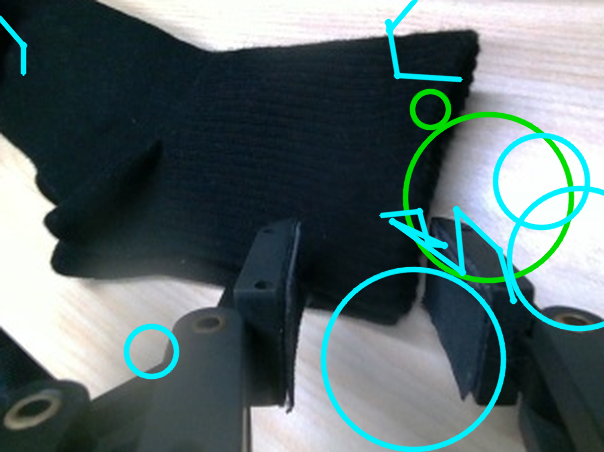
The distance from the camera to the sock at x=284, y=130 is 12.2 centimeters.
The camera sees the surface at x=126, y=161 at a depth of 16.4 centimeters.
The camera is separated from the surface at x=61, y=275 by 17.3 centimeters.
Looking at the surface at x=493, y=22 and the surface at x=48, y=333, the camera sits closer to the surface at x=493, y=22.
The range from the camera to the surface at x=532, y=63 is 11.1 centimeters.
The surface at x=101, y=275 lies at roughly 16.8 centimeters from the camera.
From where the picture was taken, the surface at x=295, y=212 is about 11.2 centimeters away.
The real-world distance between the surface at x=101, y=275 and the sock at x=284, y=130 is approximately 9.7 centimeters.
